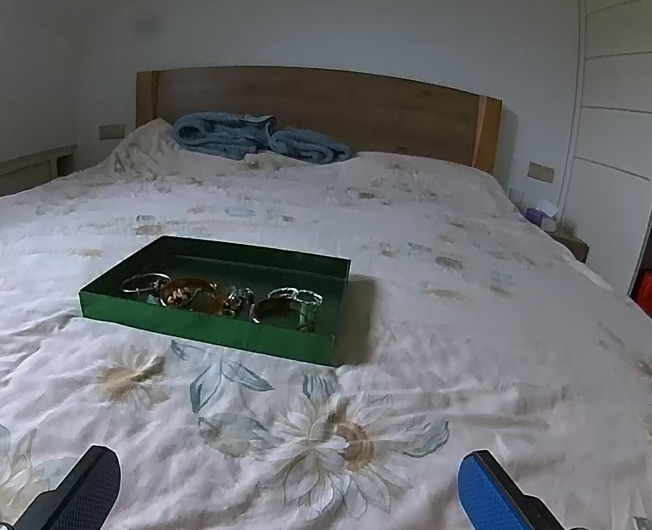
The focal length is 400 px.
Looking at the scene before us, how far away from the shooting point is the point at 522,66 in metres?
1.766

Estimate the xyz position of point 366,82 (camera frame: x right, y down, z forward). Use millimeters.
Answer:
(209, -900, 1814)

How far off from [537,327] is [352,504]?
0.406 metres

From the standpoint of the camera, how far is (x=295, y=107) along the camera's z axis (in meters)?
1.862

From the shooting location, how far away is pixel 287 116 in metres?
1.874

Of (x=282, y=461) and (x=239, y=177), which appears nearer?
(x=282, y=461)

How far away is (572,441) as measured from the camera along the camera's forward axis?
0.978 ft

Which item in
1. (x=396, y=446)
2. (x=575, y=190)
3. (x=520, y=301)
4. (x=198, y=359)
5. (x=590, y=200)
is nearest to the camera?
(x=396, y=446)

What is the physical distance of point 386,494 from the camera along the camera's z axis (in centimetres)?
23.8

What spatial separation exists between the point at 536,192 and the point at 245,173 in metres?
1.571

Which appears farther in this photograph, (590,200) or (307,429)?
(590,200)

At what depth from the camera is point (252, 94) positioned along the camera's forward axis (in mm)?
1850

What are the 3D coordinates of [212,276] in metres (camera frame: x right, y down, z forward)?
(-0.160, 0.013, 0.551)

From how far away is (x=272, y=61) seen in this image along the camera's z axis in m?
1.838

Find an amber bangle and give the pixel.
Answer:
[194, 294]

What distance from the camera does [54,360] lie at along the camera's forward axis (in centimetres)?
32.3

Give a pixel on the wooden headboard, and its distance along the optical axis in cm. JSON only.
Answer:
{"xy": [320, 109], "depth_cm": 185.8}

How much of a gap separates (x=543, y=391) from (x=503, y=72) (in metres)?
1.968

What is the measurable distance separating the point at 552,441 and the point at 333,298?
1.058 feet
